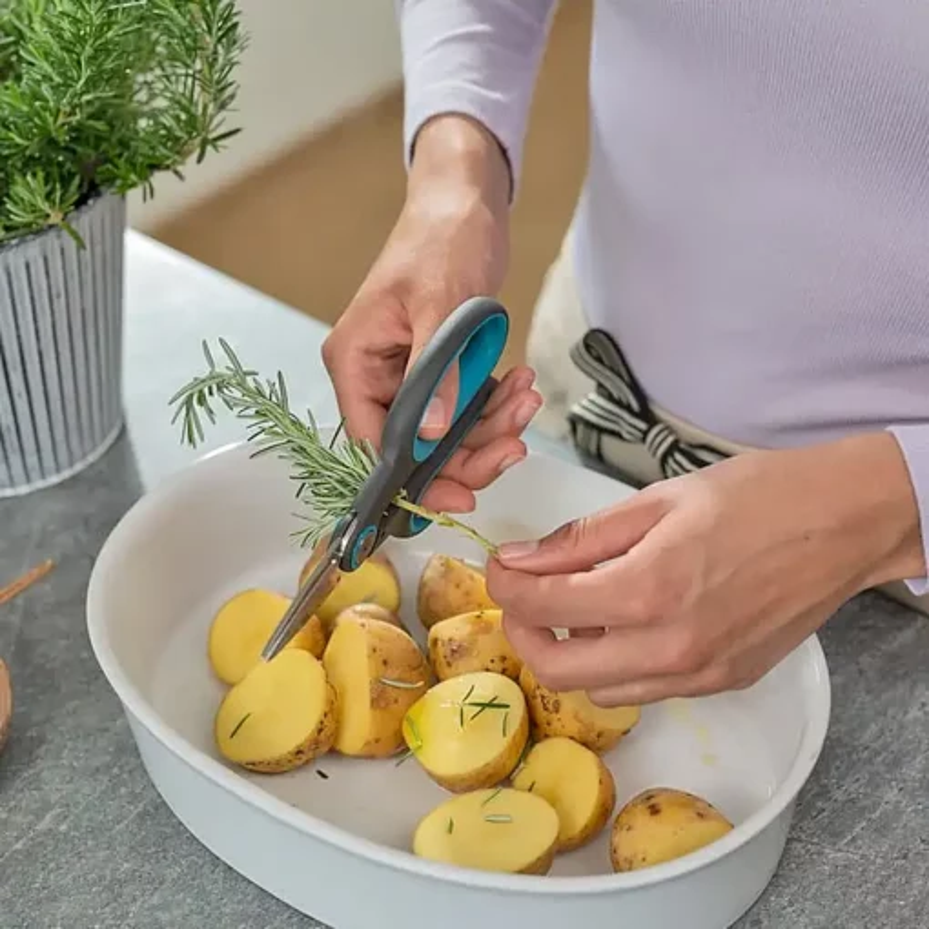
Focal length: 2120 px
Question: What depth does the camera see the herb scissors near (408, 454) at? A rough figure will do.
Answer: Roughly 34 inches.

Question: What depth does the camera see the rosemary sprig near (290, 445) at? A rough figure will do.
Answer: Roughly 36 inches.

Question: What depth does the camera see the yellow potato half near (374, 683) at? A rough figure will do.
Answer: Roughly 35 inches.

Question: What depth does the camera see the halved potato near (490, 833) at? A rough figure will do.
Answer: Roughly 34 inches.

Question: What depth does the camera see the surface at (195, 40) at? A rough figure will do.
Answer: Roughly 39 inches.

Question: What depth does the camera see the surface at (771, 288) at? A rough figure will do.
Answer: Roughly 39 inches.

